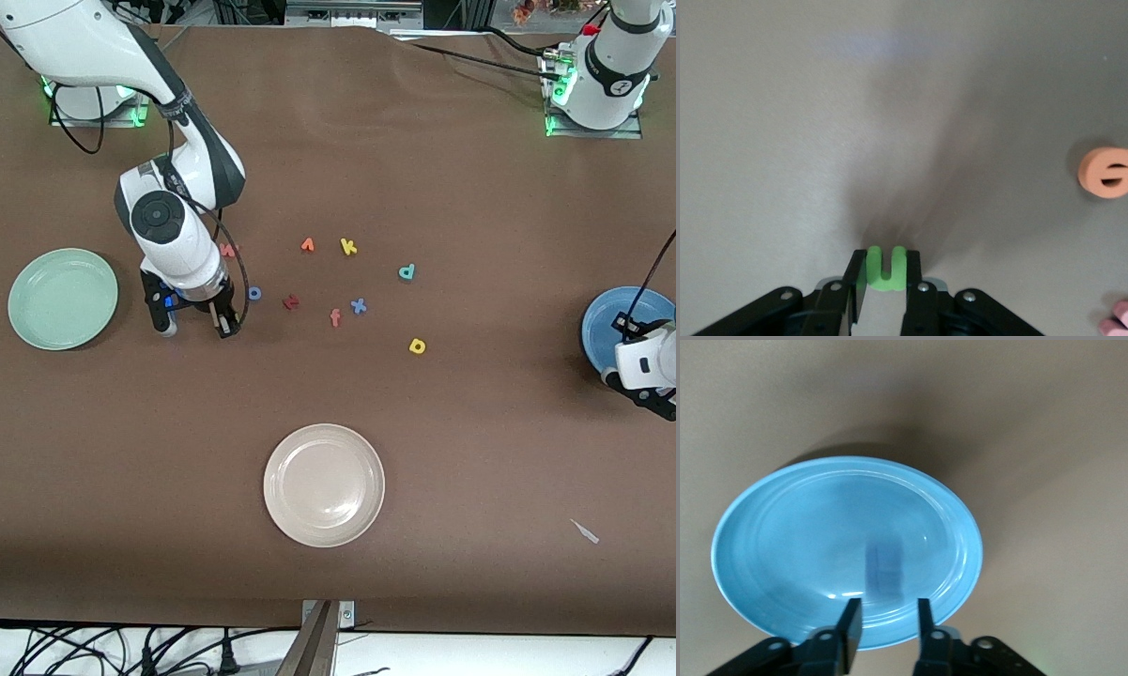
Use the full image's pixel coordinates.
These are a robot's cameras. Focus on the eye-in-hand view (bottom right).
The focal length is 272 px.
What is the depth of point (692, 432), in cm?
16.4
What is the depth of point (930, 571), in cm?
23.9
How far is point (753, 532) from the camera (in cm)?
19.3
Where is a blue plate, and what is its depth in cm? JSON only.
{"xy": [786, 543], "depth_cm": 20.8}
